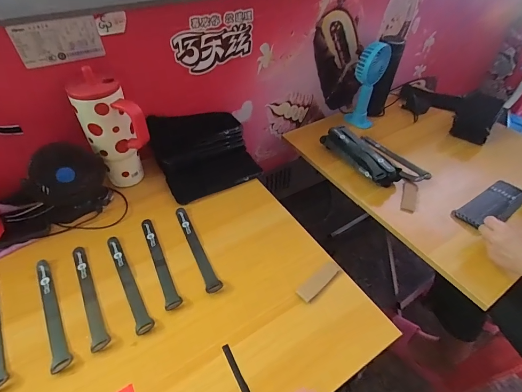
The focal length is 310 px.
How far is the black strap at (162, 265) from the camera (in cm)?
52.8
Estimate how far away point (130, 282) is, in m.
0.50
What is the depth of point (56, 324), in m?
0.46
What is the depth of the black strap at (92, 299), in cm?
48.3
